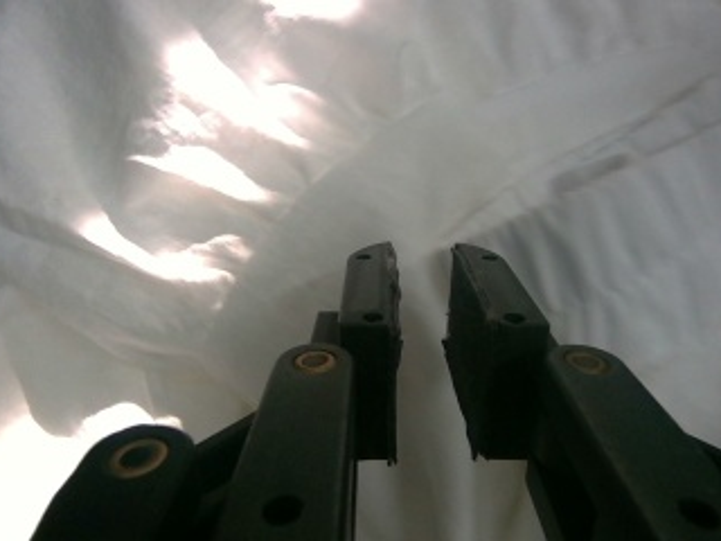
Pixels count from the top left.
Query: What's the depth to the spot at pixel column 312, row 102?
Result: 19.7 centimetres.
Query: what depth is the spot at pixel column 634, row 28 at
Result: 22.7 centimetres.
Query: how about the spot at pixel column 314, row 492, is it farther than 3 centimetres from the camera
Return a boolean.
Result: True
Query: The spot at pixel column 577, row 219 nearer to the lens than the spot at pixel column 526, row 368? Return a boolean.
Result: False
